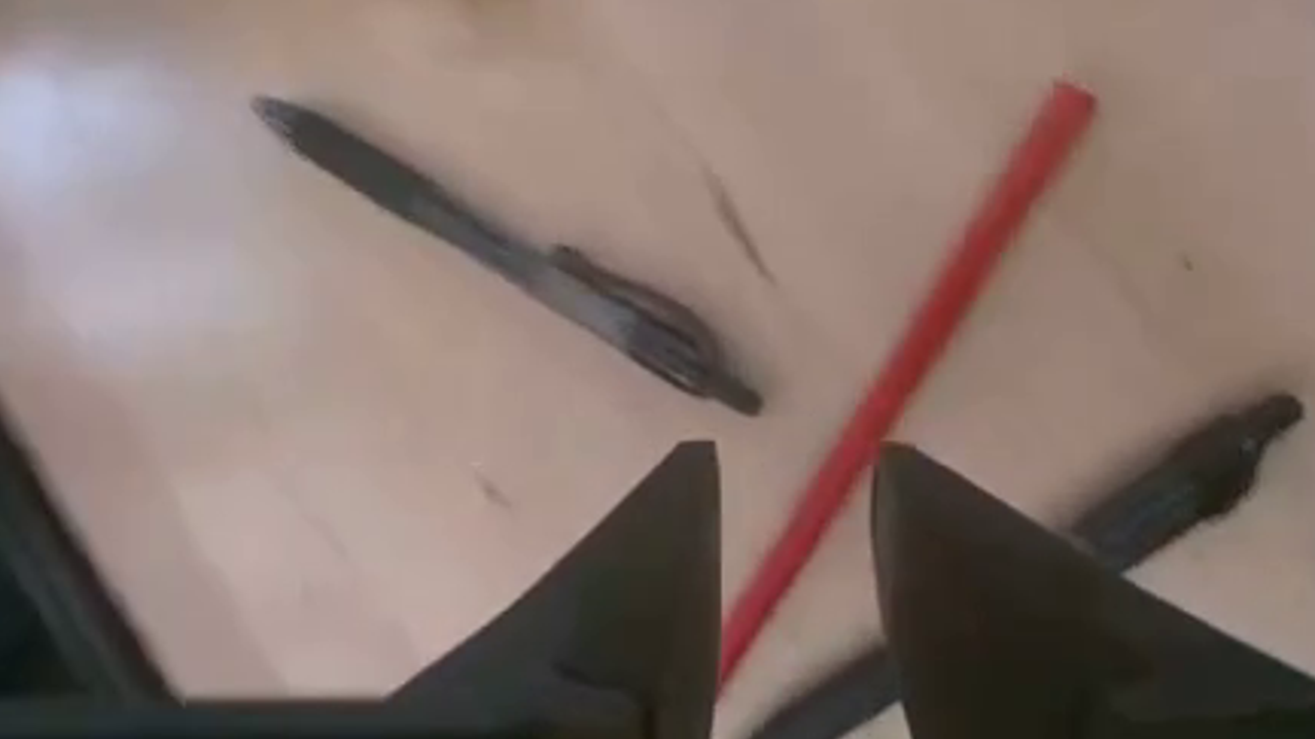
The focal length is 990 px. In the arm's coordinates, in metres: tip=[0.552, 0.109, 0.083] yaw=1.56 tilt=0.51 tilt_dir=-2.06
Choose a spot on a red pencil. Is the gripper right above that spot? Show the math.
Red pencil: pixel (917, 363)
Where the gripper would land: (974, 372)
Error right in the picture ≈ -0.011 m
Error up in the picture ≈ 0.001 m
Picture right, in the arm's axes = (cos(yaw), sin(yaw)) = (cos(1.56), sin(1.56)) = (0.011, 1.000)
Picture up, in the arm's axes = (-sin(yaw), cos(yaw)) = (-1.000, 0.011)
Move = error right * picture right + error up * picture up = -0.011 * (0.011, 1.000) + 0.001 * (-1.000, 0.011) = (-0.001, -0.011) m
Goal = tip + move = (0.552, 0.109) + (-0.001, -0.011) = (0.551, 0.098) m
Distance to move = sqrt((-0.001)^2 + (-0.011)^2) = 0.011 m
Lined up (within 0.02 m)? 0.011 < 0.02, so yes
